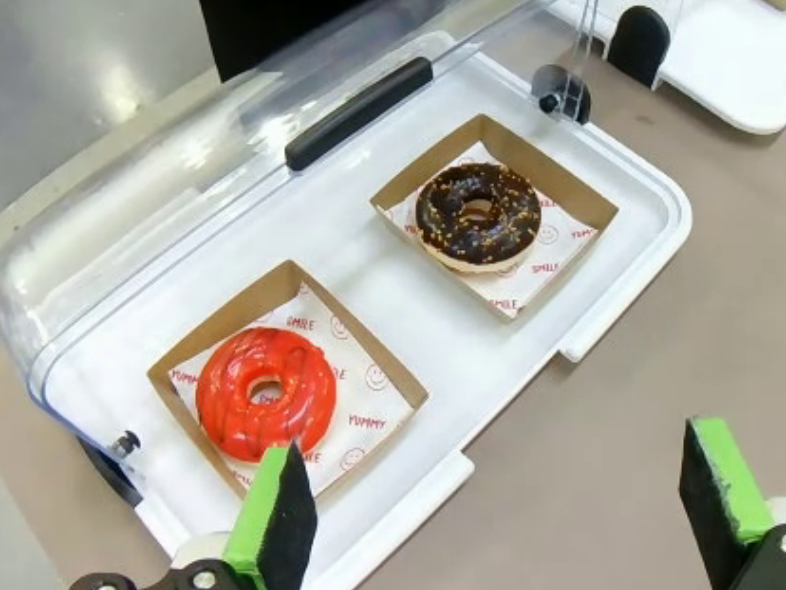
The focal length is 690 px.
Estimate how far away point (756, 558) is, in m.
0.088
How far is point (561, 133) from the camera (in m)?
0.575
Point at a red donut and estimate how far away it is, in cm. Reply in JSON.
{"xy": [242, 425], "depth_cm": 39.5}
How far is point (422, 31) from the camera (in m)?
0.391
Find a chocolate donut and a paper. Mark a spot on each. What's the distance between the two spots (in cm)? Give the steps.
Chocolate donut: at (477, 209), depth ≈ 50.7 cm
Paper: at (369, 412), depth ≈ 44.1 cm
Gap across the image ≈ 15.4 cm
Depth gap = 50.7 - 44.1 = 6.6 cm
Straight-line distance = √(gap across the image² + depth gap²) = √(15.4² + 6.6²) = 16.8 cm
